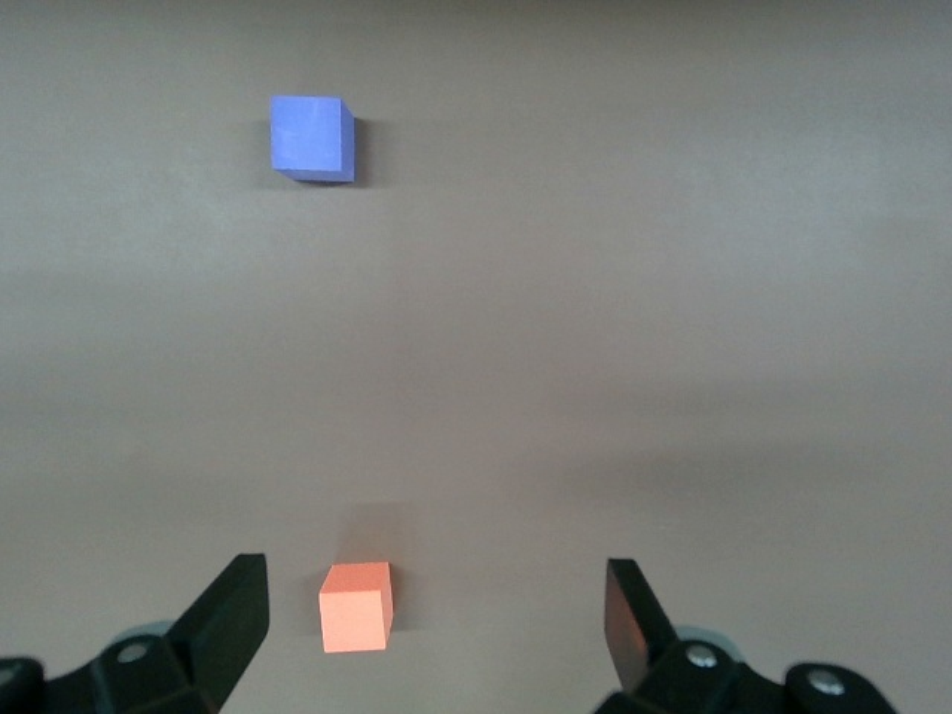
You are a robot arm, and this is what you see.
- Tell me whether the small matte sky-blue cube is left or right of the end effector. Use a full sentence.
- In the photo, the small matte sky-blue cube is found to the left of the gripper.
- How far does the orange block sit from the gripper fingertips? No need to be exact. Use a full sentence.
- The distance separating the orange block from the fingertips is 0.44 meters.
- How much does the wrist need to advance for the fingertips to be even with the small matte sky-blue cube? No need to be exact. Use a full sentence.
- The forward distance from the fingertips along the tool axis to the small matte sky-blue cube is 0.35 meters.
